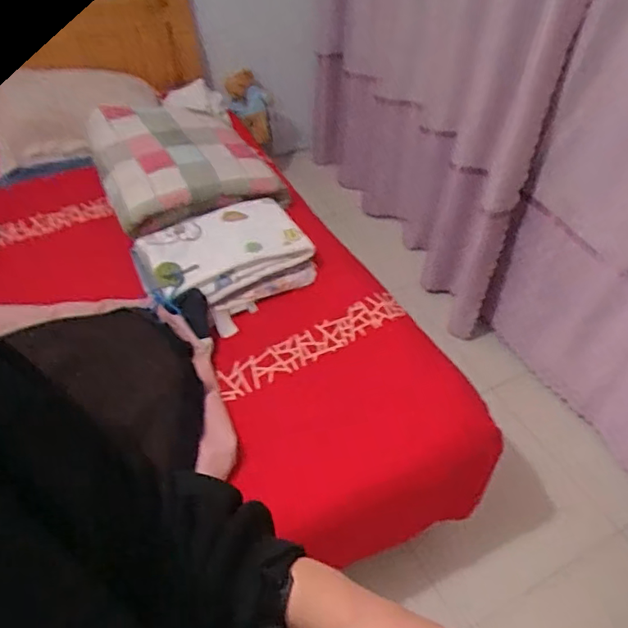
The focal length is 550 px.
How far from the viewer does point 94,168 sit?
185.6 centimetres

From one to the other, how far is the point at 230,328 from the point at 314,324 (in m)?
0.240

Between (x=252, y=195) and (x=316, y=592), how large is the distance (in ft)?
4.802

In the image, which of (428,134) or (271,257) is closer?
(271,257)

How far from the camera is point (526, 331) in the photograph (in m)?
2.078

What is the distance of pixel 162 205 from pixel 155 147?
17.8 cm

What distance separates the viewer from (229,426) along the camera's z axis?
1415mm

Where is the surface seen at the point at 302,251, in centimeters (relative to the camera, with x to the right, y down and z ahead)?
(-3.5, -18.7, 164.7)

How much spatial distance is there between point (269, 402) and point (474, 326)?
108.4 cm

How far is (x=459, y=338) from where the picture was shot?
225.1 centimetres

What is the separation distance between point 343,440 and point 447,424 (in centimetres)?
26.8

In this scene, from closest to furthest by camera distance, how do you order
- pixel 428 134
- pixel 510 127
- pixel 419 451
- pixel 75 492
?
pixel 75 492 < pixel 419 451 < pixel 510 127 < pixel 428 134

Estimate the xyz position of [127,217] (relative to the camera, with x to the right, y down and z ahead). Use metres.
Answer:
(-0.599, -0.309, 1.777)

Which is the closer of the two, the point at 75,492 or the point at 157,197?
the point at 75,492

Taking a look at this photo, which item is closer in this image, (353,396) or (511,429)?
(353,396)

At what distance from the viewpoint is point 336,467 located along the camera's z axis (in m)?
1.428

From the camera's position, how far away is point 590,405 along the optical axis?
1.976 metres

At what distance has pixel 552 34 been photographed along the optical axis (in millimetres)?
1570

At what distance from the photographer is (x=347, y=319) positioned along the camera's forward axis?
5.143ft

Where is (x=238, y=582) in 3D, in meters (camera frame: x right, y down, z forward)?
(-0.058, 0.209, 0.431)

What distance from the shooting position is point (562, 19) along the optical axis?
154.5cm

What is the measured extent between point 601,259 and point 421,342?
65.2 centimetres

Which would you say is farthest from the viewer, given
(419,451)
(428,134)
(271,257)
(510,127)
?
(428,134)
